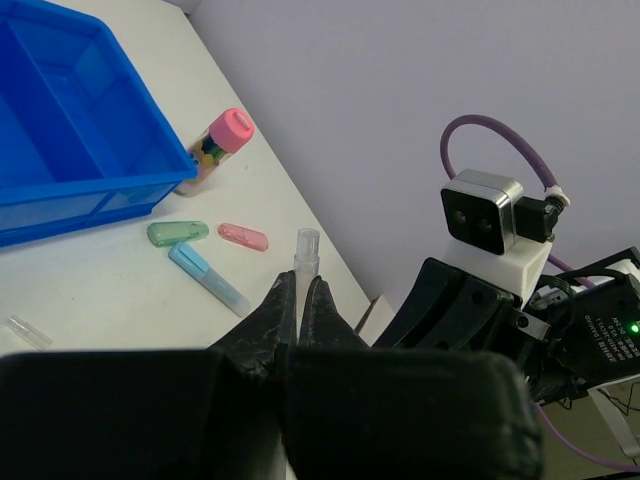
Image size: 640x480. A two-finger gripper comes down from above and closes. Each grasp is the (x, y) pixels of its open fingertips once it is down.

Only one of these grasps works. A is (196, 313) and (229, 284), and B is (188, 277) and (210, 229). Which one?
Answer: B

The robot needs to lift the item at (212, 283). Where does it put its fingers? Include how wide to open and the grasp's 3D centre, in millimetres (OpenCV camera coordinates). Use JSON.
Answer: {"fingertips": [[171, 279], [214, 260]], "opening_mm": 73, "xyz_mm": [-143, 30, 448]}

